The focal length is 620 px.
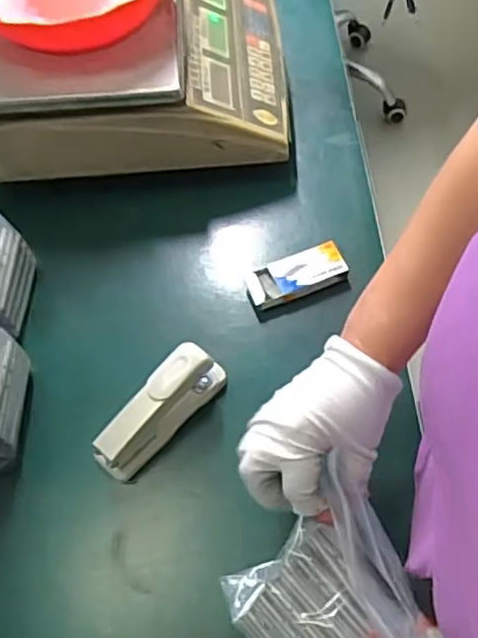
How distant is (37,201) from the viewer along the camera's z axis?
26.34 inches

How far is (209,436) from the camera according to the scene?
0.531m

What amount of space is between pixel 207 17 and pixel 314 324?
0.349 metres

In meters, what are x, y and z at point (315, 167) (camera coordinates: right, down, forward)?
(0.083, -0.160, 0.674)

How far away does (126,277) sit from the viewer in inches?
25.17

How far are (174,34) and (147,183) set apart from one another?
13.8 cm

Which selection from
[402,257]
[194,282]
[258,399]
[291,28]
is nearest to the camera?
[402,257]

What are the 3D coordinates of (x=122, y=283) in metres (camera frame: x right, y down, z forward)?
(-0.111, -0.033, 0.637)

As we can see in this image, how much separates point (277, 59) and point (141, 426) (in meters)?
0.425

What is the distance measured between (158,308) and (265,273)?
0.353ft

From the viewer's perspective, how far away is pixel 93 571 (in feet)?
1.575

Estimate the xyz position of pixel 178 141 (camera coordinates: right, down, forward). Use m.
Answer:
(-0.054, -0.166, 0.620)

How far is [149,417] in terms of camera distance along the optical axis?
19.43 inches

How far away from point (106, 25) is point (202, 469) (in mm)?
384

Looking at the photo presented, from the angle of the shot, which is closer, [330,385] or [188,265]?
[330,385]

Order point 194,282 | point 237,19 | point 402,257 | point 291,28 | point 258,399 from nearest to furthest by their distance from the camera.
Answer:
point 402,257 < point 258,399 < point 194,282 < point 237,19 < point 291,28

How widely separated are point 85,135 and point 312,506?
1.321ft

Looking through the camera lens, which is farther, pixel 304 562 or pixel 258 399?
pixel 258 399

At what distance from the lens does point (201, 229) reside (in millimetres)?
646

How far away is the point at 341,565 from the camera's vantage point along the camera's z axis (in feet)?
1.379

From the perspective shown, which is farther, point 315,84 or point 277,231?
point 315,84

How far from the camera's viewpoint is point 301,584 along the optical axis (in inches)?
16.20

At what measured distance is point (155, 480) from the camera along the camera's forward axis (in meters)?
0.514
